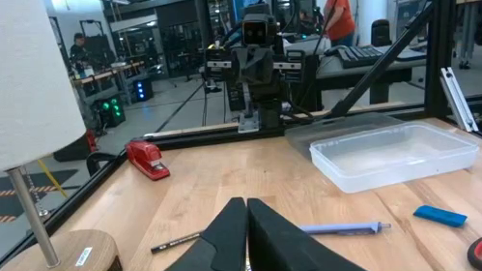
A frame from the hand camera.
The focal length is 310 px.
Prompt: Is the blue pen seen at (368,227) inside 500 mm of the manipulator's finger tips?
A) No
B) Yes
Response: B

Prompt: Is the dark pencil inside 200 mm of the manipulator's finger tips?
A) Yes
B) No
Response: B

